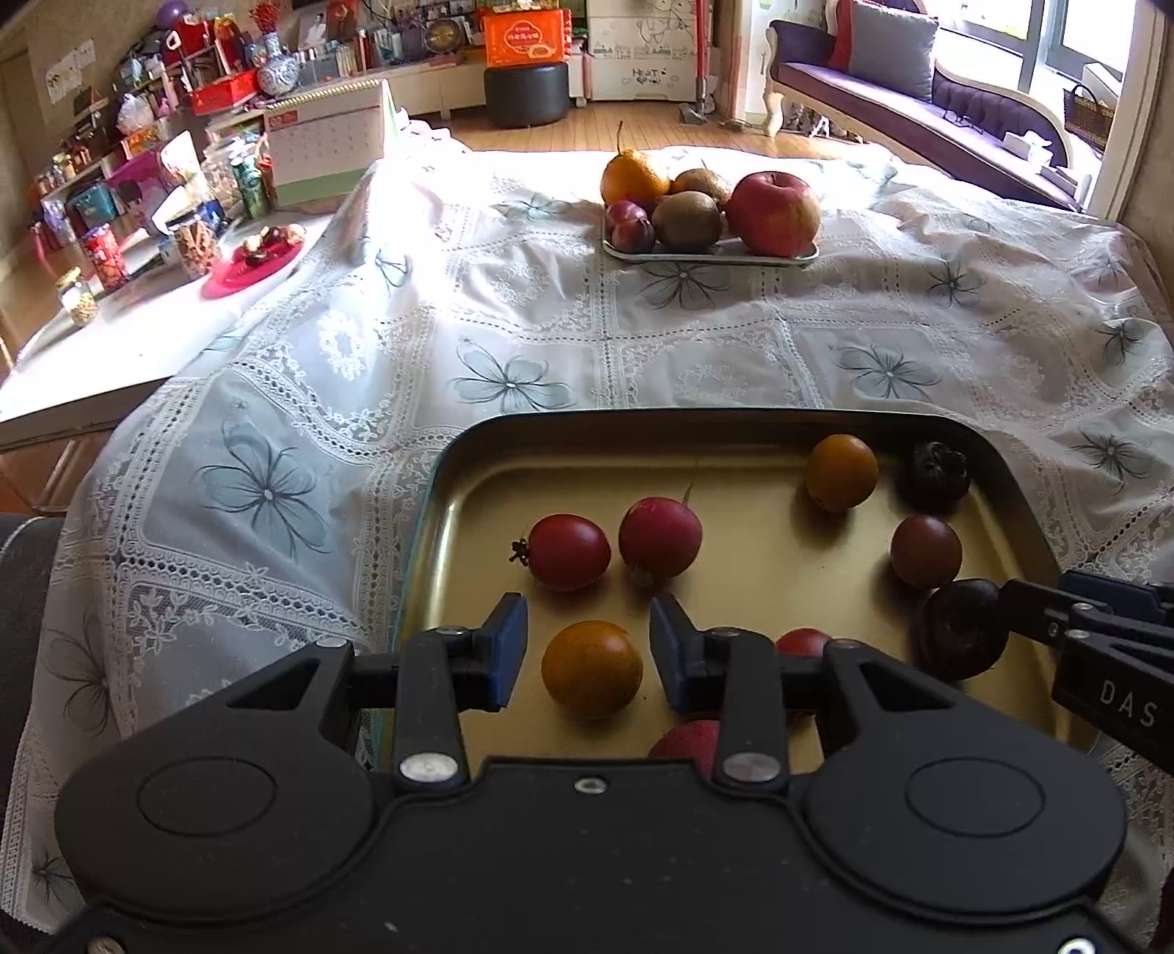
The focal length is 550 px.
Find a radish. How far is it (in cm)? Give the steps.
Pixel: (659, 538)
Edges: (628, 568), (689, 507)
Size in pixels = sqrt((689 - 628)^2 + (568 - 507)^2) = 86 px
Physical size ≈ 3.8 cm
Depth = focal length * physical size / size in pixels = 550 * 3.8 / 86 = 24.3 cm
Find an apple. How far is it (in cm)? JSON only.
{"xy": [773, 213], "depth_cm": 38.9}
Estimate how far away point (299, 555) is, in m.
0.234
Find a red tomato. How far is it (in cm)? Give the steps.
Pixel: (569, 552)
Edges: (533, 526), (600, 579)
Size in pixels = sqrt((600 - 533)^2 + (579 - 526)^2) = 85 px
Physical size ≈ 3.8 cm
Depth = focal length * physical size / size in pixels = 550 * 3.8 / 85 = 24.6 cm
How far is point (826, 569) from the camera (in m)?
0.253
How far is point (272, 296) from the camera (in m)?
0.376
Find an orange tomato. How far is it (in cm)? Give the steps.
Pixel: (593, 668)
Edges: (548, 694), (635, 646)
Size in pixels = sqrt((635 - 548)^2 + (694 - 646)^2) = 99 px
Physical size ≈ 3.8 cm
Depth = focal length * physical size / size in pixels = 550 * 3.8 / 99 = 21.1 cm
